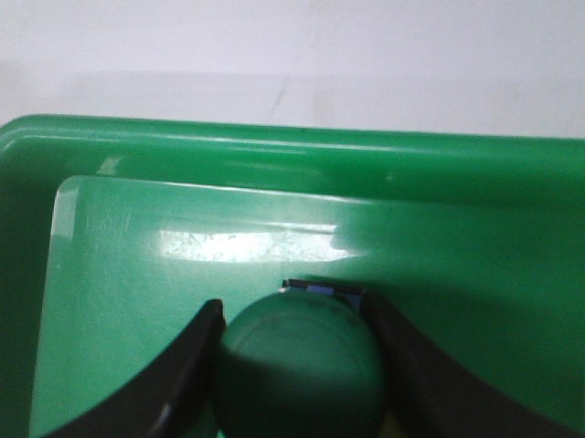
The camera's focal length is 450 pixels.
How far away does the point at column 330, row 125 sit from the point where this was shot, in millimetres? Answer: 178 mm
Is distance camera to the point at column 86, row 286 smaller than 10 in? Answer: Yes
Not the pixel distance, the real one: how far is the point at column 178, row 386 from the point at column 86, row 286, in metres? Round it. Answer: 0.14 m
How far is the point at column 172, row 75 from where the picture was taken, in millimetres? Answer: 193 mm
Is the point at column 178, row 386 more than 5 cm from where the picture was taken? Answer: Yes
